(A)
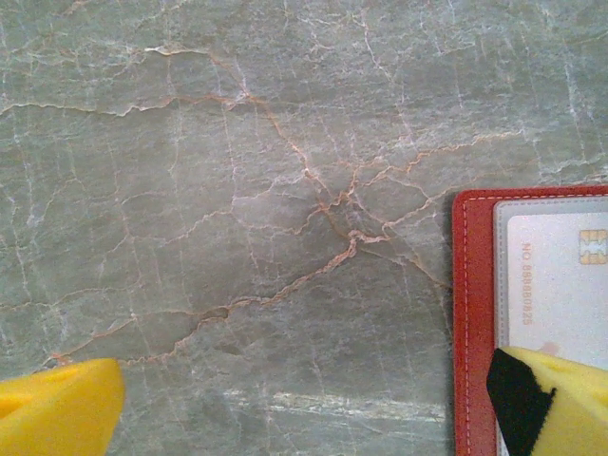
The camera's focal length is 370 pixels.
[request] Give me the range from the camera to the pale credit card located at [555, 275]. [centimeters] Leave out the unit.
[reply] 13.1
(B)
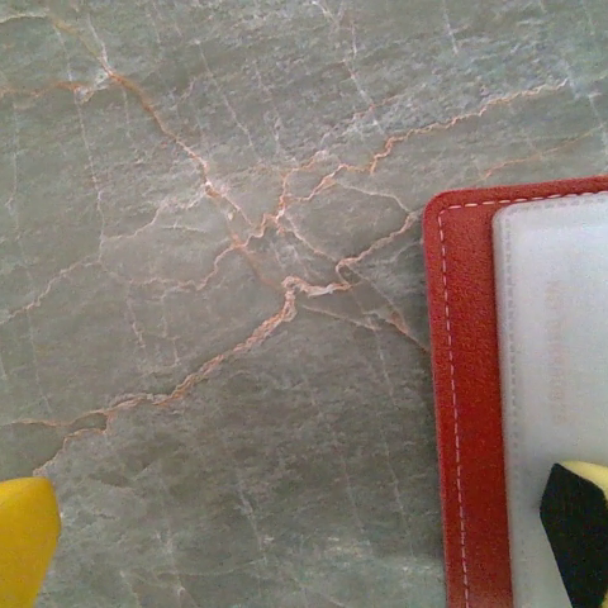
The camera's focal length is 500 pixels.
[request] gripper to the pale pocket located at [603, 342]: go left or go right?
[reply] right
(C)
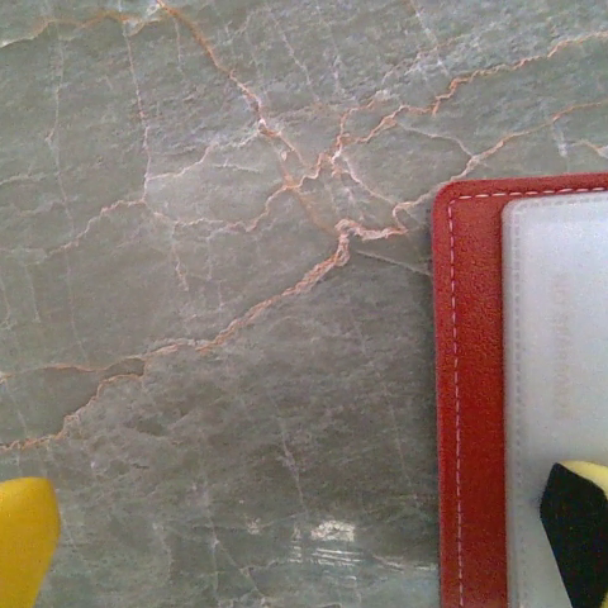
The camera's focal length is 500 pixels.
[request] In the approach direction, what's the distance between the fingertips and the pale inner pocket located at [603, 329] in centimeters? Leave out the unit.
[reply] 1.4
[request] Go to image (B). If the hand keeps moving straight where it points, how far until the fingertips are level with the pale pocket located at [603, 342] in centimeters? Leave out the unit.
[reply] 1.3
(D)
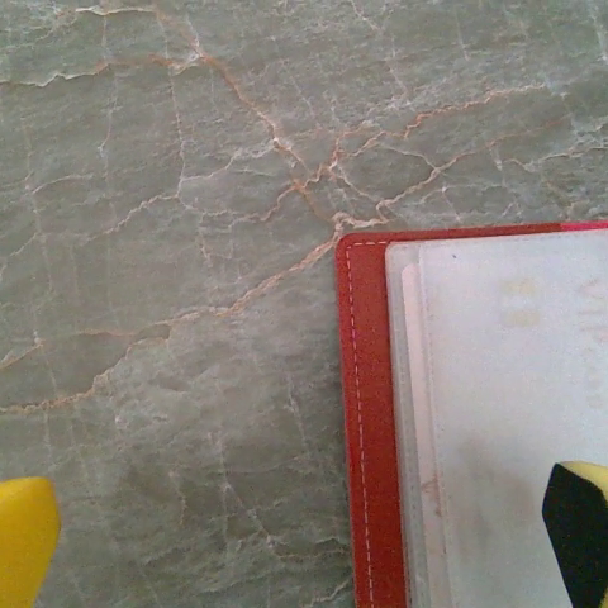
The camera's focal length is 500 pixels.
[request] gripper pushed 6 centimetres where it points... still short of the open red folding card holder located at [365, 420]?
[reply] no
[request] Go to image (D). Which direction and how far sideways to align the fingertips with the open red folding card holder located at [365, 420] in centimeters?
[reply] 1.7 right
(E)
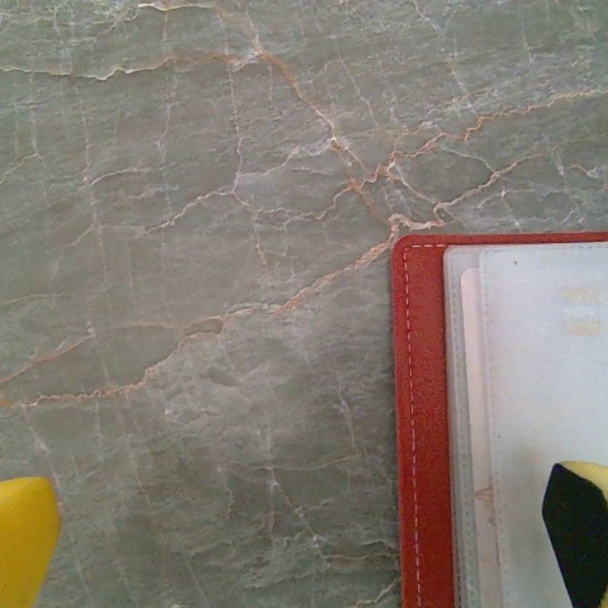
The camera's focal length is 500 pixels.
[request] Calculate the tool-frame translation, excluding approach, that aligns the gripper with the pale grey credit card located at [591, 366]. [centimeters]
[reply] 7.3 right, 0.4 up
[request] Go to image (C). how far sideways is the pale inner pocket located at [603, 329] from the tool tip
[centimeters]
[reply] 5.7 right
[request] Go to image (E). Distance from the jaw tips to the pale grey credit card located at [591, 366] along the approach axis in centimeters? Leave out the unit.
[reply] 3.7
